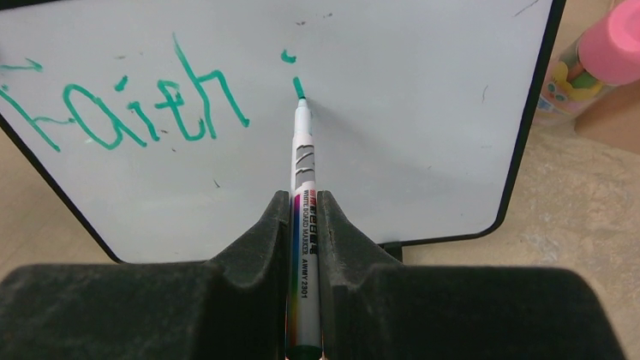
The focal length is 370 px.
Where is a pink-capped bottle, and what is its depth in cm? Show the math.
Position in the image: (615, 55)
Endpoints: (584, 33), (615, 86)
Apparent size = √((615 − 584)² + (86 − 33)²) = 61 px
Actual size ≈ 3.7 cm
Depth = focal length × actual size ÷ apparent size = 370 × 3.7 ÷ 61 = 22.4 cm
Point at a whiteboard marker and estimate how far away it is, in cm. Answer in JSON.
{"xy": [302, 304], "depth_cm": 9.6}
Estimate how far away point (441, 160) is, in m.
0.227
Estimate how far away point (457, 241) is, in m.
0.304
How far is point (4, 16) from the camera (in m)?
0.168
